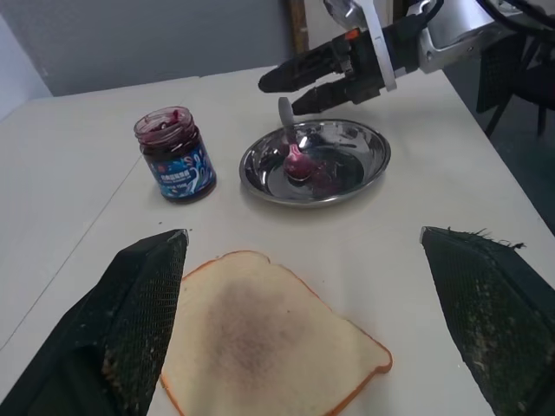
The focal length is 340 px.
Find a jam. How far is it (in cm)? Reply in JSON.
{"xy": [168, 134], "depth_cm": 29.6}
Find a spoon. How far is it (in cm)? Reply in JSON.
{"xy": [297, 164], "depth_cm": 33.8}
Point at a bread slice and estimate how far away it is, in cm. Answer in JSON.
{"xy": [258, 347], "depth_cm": 20.0}
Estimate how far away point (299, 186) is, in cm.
32.6
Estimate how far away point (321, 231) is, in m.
0.279
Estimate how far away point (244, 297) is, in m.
0.227
